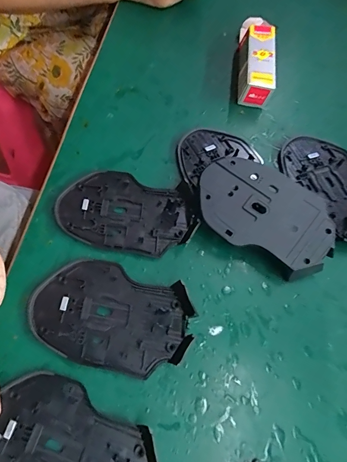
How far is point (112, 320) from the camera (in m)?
0.232
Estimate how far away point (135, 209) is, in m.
0.272
